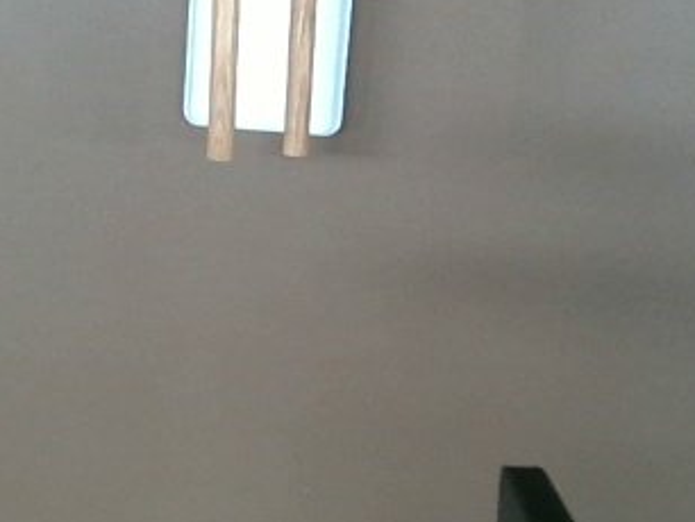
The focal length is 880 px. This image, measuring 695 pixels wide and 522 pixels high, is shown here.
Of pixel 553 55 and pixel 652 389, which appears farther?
pixel 652 389

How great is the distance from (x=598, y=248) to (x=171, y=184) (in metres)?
0.294

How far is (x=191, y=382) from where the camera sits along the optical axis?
0.636 m

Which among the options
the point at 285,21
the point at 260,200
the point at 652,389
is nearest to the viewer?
the point at 285,21

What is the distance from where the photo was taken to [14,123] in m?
0.583

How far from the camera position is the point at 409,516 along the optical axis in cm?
66.6

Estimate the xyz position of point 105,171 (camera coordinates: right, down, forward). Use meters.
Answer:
(-0.166, -0.062, 0.593)

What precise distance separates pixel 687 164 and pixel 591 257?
0.288 ft

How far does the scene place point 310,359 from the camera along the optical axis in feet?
2.074

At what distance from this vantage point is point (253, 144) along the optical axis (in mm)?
589

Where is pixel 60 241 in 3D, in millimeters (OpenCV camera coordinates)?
(-201, -14, 607)

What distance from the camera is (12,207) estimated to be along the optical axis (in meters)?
0.599

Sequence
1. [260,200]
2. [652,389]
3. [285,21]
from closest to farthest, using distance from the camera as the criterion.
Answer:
[285,21] → [260,200] → [652,389]

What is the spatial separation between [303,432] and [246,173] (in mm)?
193

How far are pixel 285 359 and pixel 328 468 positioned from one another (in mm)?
89

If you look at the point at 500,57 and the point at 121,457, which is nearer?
the point at 500,57

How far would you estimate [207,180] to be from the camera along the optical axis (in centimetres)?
59.5

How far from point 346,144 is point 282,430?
21.3 cm

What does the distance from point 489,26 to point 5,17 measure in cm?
32.1

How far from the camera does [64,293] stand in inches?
24.30

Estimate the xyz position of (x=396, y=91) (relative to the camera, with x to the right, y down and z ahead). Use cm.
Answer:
(3.2, -11.3, 57.9)

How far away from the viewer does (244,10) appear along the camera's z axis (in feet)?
1.838
